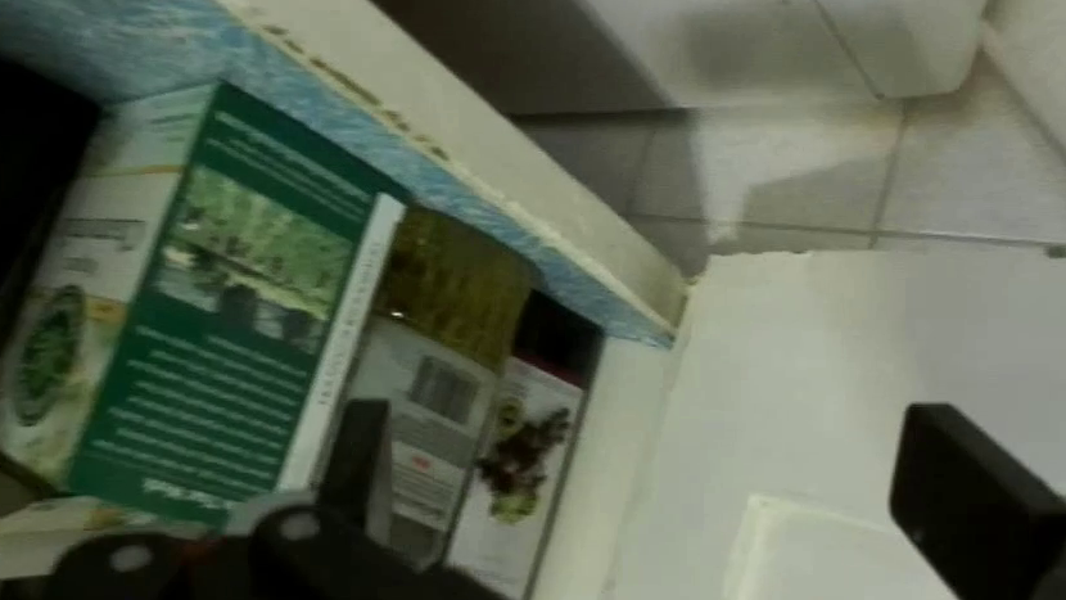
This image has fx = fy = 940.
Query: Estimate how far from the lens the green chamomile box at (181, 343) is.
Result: 24.6 cm
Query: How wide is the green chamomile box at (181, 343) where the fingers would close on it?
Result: 10.0 cm
